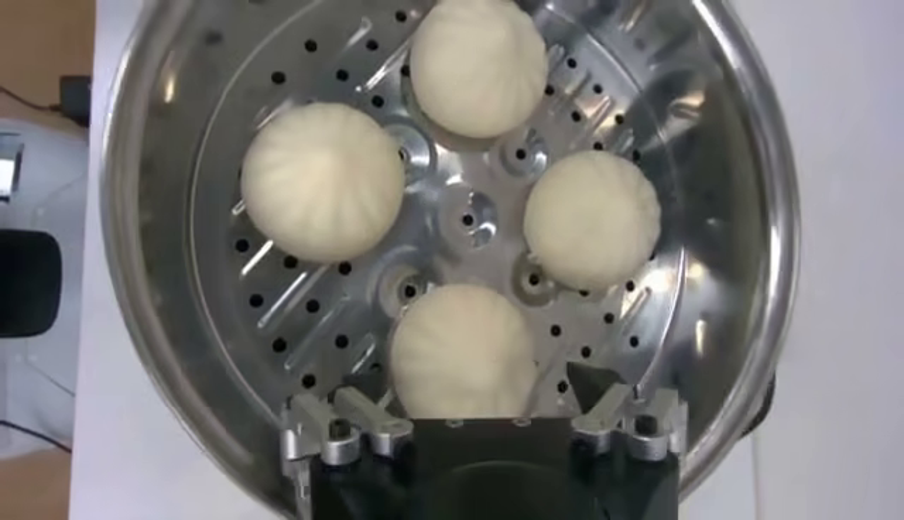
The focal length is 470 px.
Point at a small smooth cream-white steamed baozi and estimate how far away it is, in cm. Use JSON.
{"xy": [321, 170], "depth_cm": 20.3}
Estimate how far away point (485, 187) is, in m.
0.259
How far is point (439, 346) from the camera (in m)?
0.236
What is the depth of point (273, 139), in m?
0.205
